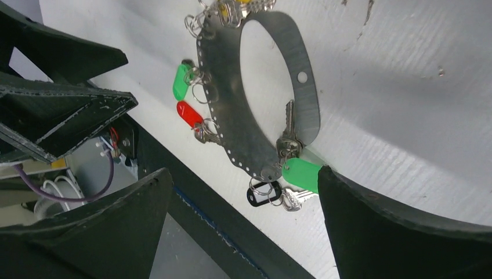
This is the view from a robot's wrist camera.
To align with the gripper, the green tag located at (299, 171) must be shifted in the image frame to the left.
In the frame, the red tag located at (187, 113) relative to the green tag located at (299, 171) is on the left.
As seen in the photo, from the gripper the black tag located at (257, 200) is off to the right.
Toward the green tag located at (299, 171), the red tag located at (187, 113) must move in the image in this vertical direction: down.
